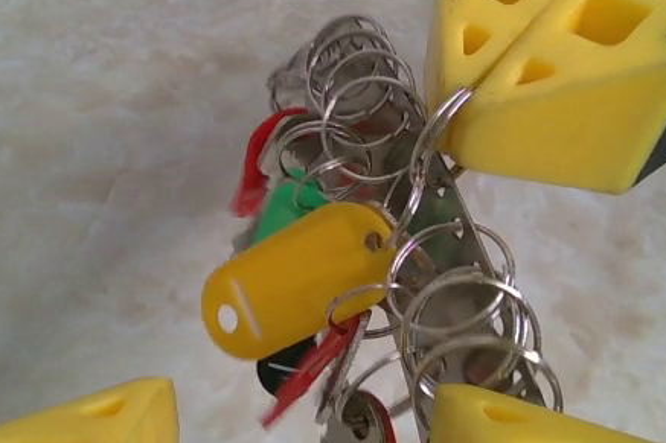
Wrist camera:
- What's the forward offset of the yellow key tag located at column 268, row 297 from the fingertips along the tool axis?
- about 0.030 m
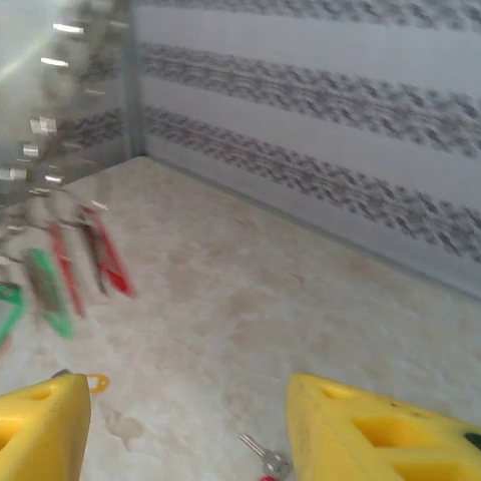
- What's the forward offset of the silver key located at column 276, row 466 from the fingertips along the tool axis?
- about 0.163 m
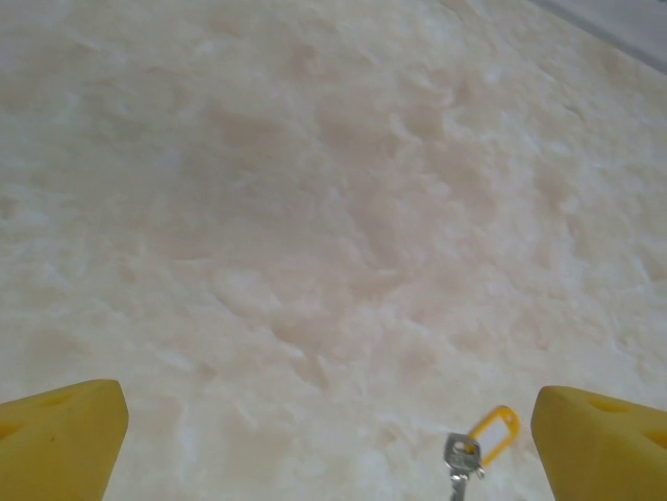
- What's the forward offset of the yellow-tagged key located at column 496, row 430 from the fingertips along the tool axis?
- about 0.134 m
